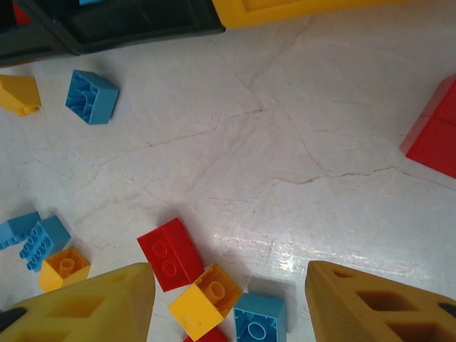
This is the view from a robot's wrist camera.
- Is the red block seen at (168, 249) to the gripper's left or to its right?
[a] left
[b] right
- [a]
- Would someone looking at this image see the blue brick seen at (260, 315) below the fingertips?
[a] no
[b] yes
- [b]
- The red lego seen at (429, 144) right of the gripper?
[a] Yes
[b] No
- [a]
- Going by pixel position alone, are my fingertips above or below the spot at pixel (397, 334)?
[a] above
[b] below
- [a]
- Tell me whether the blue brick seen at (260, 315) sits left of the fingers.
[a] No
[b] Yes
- [a]
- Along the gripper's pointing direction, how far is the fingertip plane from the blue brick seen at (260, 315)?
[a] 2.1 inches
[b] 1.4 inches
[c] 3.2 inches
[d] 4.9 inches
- [a]
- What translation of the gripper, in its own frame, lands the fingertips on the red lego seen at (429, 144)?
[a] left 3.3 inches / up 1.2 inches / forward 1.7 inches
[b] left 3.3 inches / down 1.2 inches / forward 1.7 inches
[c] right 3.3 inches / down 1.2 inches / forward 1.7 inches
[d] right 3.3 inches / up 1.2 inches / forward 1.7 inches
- [d]
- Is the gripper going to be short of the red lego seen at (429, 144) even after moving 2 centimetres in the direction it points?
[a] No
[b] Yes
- [b]
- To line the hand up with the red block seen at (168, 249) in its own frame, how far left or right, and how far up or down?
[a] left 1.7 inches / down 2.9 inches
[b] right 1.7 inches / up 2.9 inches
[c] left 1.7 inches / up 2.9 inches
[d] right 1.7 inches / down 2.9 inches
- [a]
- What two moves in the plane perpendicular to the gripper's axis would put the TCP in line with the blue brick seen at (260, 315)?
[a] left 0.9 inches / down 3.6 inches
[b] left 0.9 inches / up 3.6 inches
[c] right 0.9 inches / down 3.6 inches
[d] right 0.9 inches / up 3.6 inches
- [c]
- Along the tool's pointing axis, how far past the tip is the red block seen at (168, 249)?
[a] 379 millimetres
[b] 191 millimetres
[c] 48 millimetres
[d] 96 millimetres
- [d]
